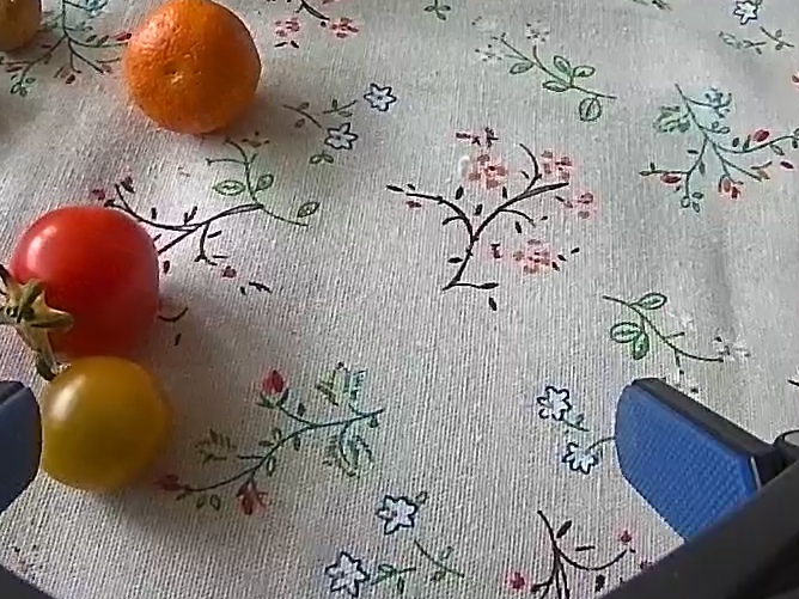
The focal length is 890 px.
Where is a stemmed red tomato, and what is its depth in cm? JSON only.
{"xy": [85, 281], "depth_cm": 18.5}
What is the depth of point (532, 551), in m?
0.177
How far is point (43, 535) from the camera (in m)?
0.175
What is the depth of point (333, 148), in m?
0.245
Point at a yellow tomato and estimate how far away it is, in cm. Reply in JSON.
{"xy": [105, 422], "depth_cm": 17.2}
